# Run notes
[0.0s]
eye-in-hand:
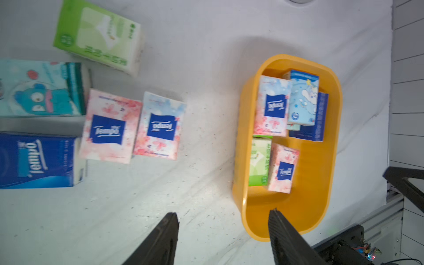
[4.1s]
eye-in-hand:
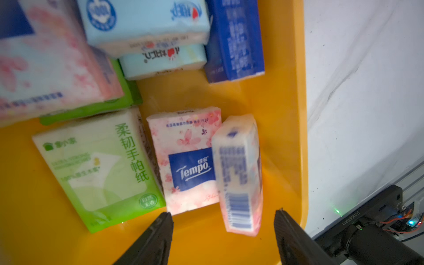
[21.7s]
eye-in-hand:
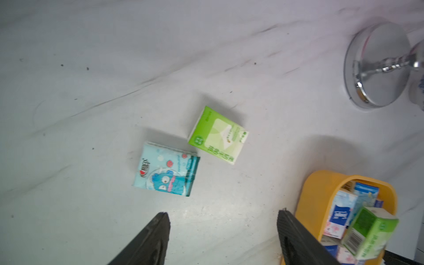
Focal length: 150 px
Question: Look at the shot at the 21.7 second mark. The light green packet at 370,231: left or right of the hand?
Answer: Right.

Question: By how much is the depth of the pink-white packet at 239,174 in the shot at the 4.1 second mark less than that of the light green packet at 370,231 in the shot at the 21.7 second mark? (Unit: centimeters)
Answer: 13.4cm.

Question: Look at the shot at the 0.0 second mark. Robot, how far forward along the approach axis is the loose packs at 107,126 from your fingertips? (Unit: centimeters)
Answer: 8.7cm.

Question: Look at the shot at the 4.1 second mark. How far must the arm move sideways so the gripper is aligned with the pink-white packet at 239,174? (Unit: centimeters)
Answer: Right: 1.4cm.

